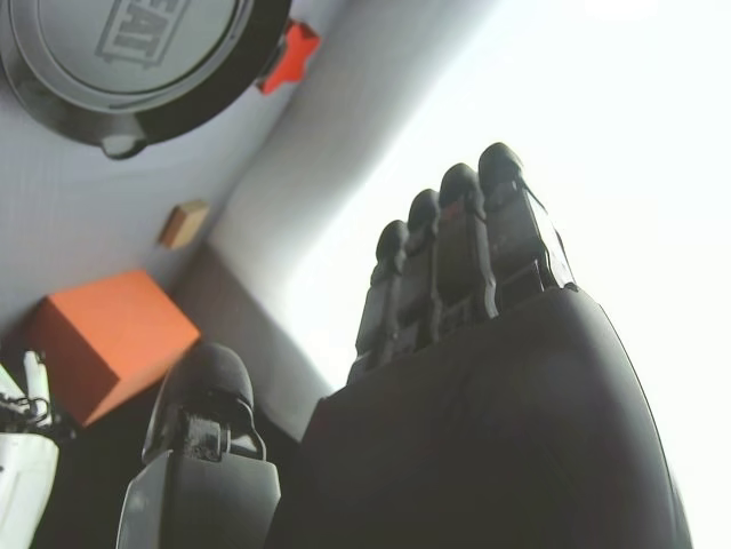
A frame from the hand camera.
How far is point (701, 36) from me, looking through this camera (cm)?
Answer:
26.6
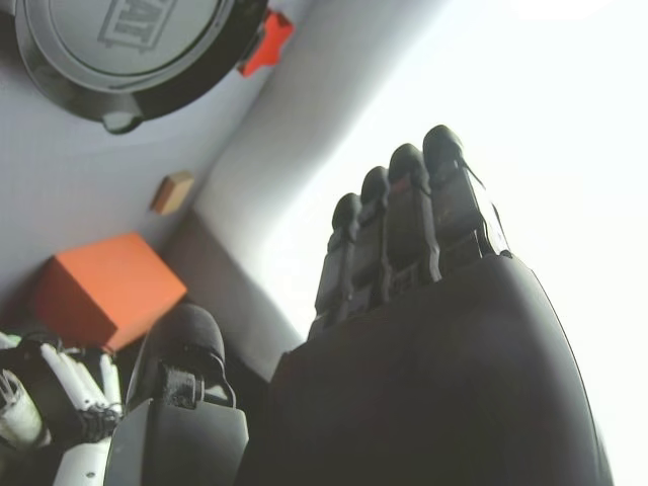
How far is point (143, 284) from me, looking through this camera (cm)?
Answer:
39.3
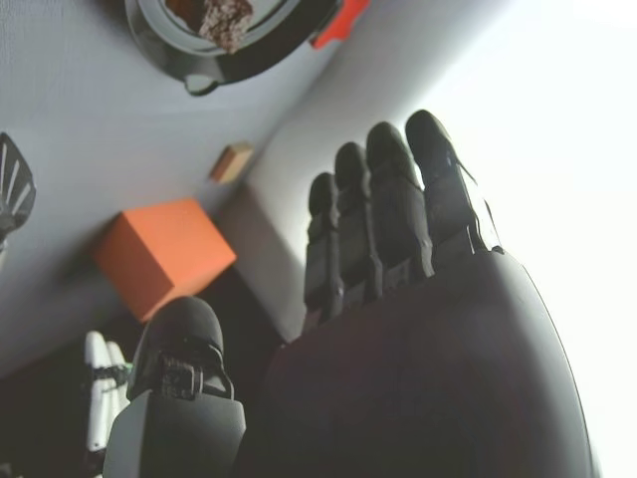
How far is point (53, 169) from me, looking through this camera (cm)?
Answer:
23.8
